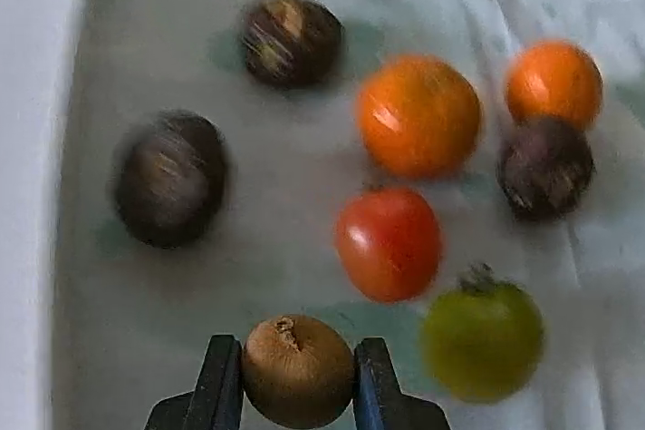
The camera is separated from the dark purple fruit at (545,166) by 17.5 cm.
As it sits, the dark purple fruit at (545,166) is 2.8 cm tall.
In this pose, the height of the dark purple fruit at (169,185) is 3.1 cm.
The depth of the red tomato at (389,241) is 15.4 cm.
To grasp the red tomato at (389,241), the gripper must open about 3.0 cm.
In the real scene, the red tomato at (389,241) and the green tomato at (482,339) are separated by 3.8 cm, point to point.
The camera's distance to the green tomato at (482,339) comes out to 14.0 cm.
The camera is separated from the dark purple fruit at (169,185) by 15.6 cm.
